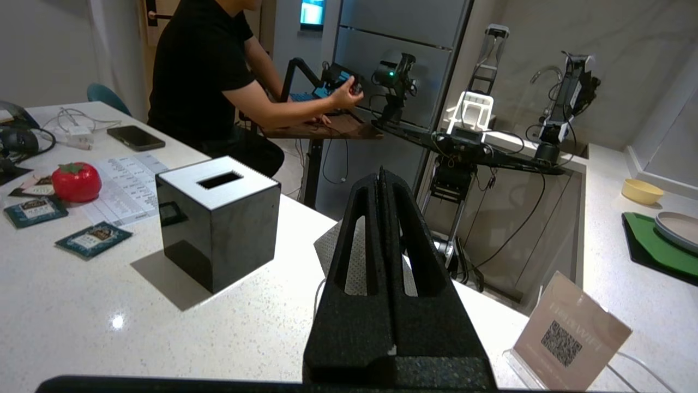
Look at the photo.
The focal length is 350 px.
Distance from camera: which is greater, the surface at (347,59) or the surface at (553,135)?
The surface at (347,59)
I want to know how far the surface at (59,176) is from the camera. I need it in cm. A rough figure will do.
65 cm
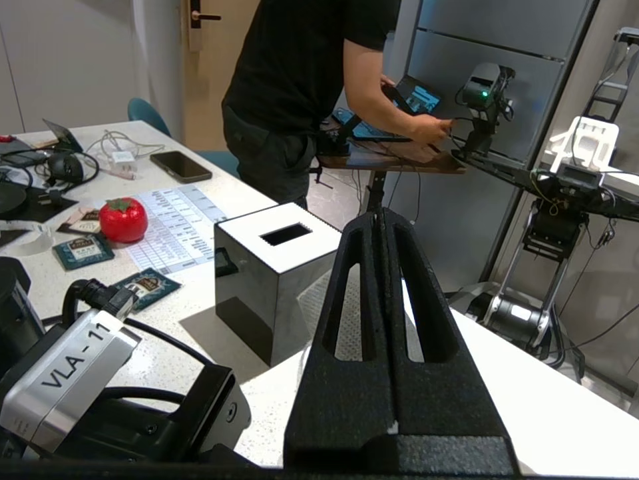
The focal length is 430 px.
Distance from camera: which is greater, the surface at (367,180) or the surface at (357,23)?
The surface at (367,180)
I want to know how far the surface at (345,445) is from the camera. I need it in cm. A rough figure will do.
6 cm
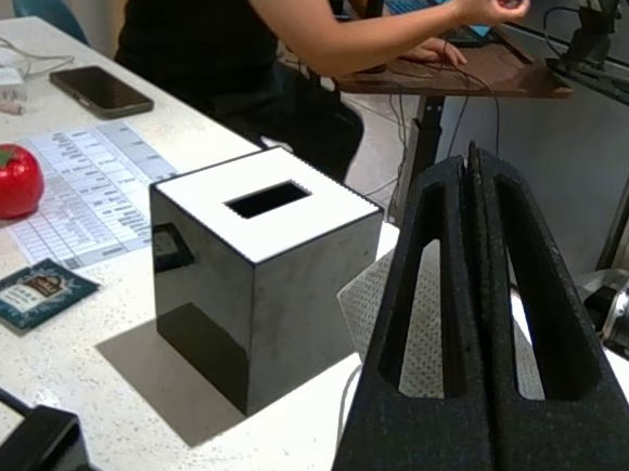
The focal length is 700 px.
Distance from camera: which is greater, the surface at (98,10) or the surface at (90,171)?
The surface at (98,10)
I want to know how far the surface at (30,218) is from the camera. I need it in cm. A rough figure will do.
79 cm
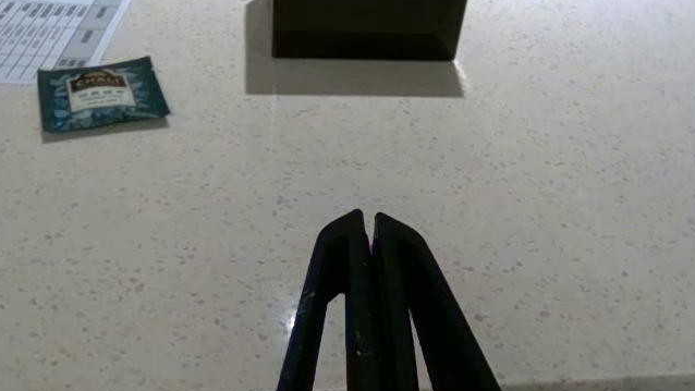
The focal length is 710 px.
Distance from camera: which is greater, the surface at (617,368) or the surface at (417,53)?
The surface at (417,53)
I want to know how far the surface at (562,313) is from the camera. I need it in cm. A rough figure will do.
34 cm
